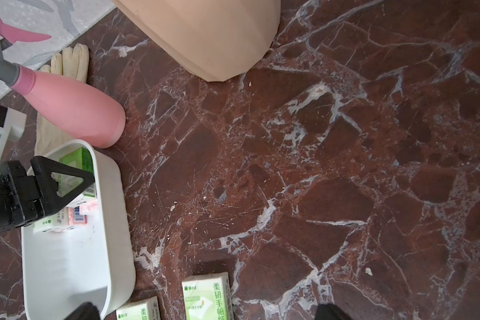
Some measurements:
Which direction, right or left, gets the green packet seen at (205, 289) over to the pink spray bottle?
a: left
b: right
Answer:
a: left
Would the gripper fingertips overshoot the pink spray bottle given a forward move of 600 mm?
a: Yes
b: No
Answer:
a: Yes
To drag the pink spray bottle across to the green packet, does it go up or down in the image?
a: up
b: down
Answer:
b: down
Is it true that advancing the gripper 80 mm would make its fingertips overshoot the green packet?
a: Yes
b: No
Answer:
b: No
